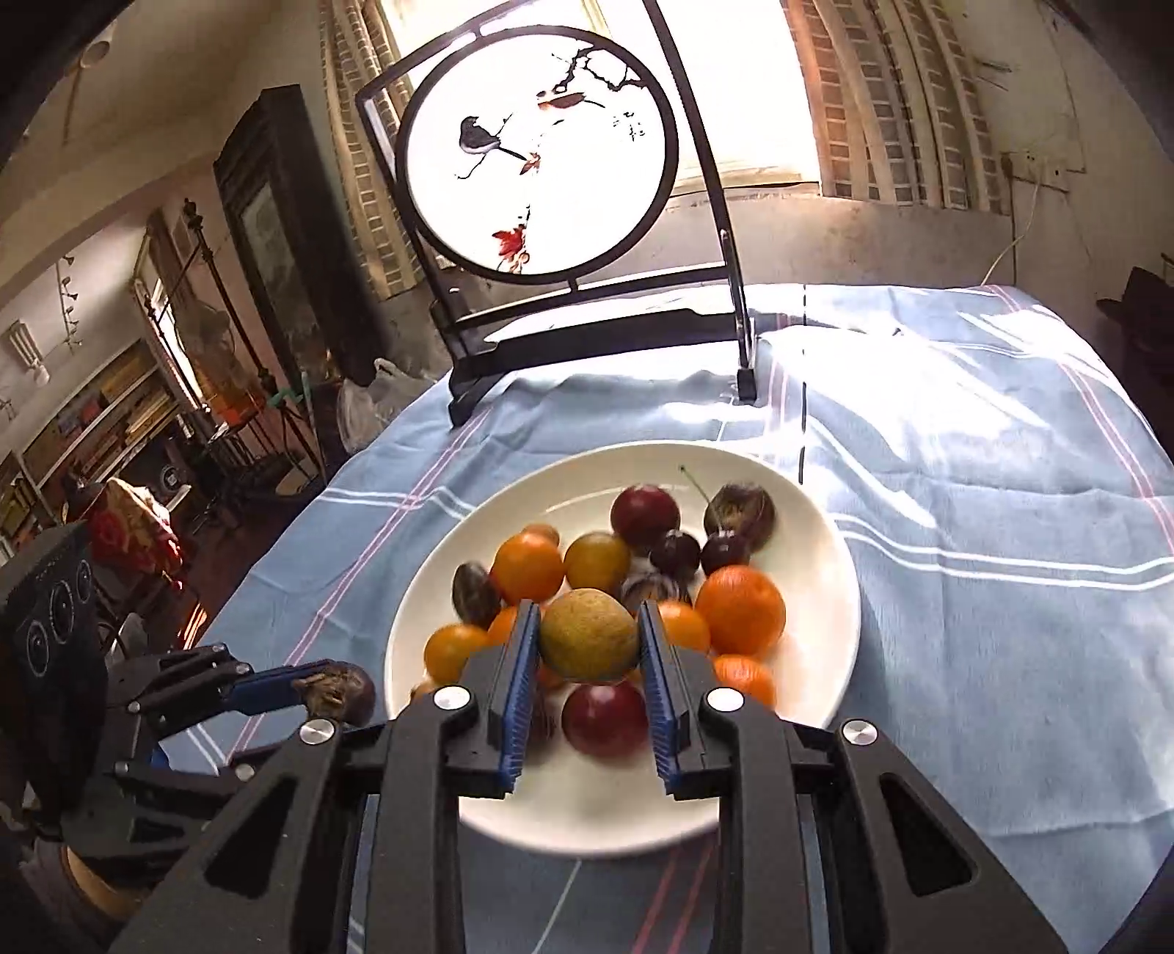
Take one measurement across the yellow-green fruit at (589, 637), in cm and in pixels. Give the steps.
True span ~ 2.6 cm
Edge pixels: (589, 588), (589, 684)
Apparent span = 684 - 588 = 96 px
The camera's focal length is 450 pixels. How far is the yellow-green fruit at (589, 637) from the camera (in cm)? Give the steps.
Distance = focal length * true span / apparent span = 450 * 2.6 / 96 = 12.2 cm
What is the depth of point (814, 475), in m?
0.275
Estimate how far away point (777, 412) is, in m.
0.355
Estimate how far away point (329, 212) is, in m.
1.180
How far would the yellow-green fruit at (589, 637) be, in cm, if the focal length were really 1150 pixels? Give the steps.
Distance = focal length * true span / apparent span = 1150 * 2.6 / 96 = 31.1 cm
